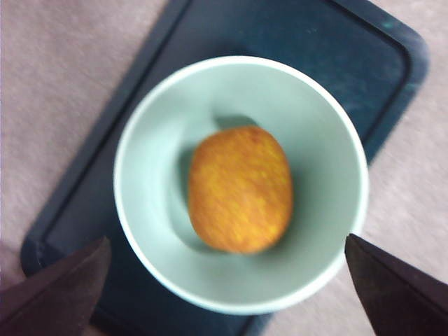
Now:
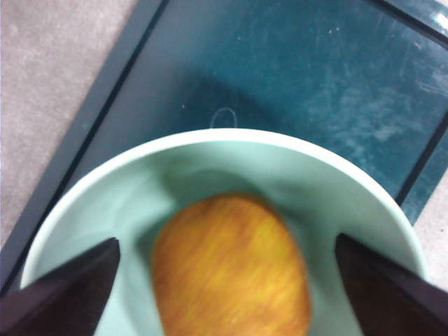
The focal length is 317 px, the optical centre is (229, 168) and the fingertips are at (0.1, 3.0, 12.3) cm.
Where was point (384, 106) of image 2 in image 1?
[346, 88]
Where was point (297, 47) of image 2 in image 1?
[284, 41]
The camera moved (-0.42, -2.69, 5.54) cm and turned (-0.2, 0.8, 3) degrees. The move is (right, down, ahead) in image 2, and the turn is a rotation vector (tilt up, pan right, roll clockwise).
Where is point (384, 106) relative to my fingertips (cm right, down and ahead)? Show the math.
Match in image 1: (346, 88)
Lens distortion: small
Corrected for the turn = (346, 88) rotated by (0.2, -0.8, -3) degrees = (337, 81)
Disparity in x = 337 - 384 = -47 px
Pixels from centre = 337 - 229 = 108 px
Depth = (focal length · move right - pixels from centre · move ahead) / disparity = (317 · (-0.42) - 108 · 5.54) / (-47) = (-133.14 - 598.32) / (-47) = -731.46 / (-47) = 15.6 cm
Right of the camera = (x - centre x) · depth / focal length = (384 - 229) · 15.6 / 317 = 7.6 cm
Down from the camera = (y - centre y) · depth / focal length = (106 - 168) · 15.6 / 317 = -3.1 cm
Offset = (right, down, depth) - fingertips = (7.6, -3.1, 15.6) - (0.1, 3.0, 12.3) = (7.5, -6.1, 3.3) cm
Is that point where the fingertips would close? no
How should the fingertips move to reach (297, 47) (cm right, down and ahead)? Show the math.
Match in image 1: (284, 41)
Lens distortion: small
Corrected for the turn = (284, 41) rotated by (0.2, -0.8, -3) degrees = (273, 37)
Disparity in x = 273 - 297 = -24 px
Pixels from centre = 273 - 229 = 44 px
Depth = (focal length · move right - pixels from centre · move ahead) / disparity = (317 · (-0.42) - 44 · 5.54) / (-24) = (-133.14 - 243.76) / (-24) = -376.9 / (-24) = 15.7 cm
Right of the camera = (x - centre x) · depth / focal length = (297 - 229) · 15.7 / 317 = 3.4 cm
Down from the camera = (y - centre y) · depth / focal length = (47 - 168) · 15.7 / 317 = -6.0 cm
Offset = (right, down, depth) - fingertips = (3.4, -6.0, 15.7) - (0.1, 3.0, 12.3) = (3.3, -9.0, 3.4) cm
Is that point where the fingertips would close? no
